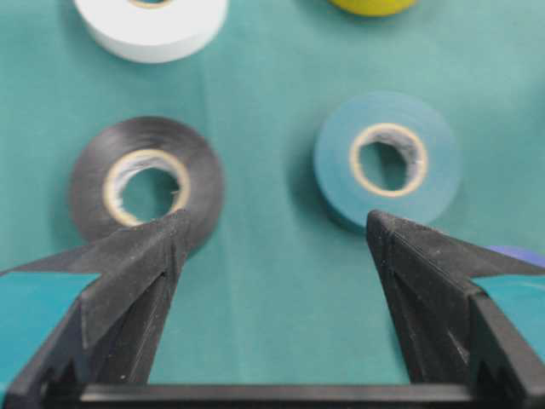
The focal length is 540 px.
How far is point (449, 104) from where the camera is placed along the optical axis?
0.947 ft

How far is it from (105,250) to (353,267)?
0.531ft

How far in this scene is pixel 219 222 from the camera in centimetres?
26.1

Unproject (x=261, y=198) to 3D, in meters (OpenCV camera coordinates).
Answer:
(-0.001, -0.001, 0.266)

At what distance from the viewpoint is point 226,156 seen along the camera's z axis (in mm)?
270

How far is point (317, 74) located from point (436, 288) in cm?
19.6

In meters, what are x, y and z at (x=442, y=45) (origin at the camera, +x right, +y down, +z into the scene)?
(0.098, -0.086, 0.298)

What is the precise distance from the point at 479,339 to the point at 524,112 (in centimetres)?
23.8

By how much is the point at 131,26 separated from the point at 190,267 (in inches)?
4.74

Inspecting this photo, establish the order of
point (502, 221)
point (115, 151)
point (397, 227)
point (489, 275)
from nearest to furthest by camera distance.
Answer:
1. point (489, 275)
2. point (397, 227)
3. point (115, 151)
4. point (502, 221)

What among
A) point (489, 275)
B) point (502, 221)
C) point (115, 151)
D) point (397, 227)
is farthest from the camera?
point (502, 221)

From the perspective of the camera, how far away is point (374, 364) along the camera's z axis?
250 mm

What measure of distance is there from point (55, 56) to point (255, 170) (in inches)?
4.63

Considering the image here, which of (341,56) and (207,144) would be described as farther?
(341,56)

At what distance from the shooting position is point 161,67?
0.279 metres

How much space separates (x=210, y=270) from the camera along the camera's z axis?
0.255 m

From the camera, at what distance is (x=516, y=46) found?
0.989 ft

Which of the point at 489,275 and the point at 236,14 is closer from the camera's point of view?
the point at 489,275

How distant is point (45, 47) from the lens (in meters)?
0.276

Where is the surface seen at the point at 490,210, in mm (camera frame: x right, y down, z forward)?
(116, 5, 275)

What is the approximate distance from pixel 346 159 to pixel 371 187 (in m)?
0.018

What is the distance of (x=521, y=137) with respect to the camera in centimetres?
28.7

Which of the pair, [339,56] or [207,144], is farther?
[339,56]
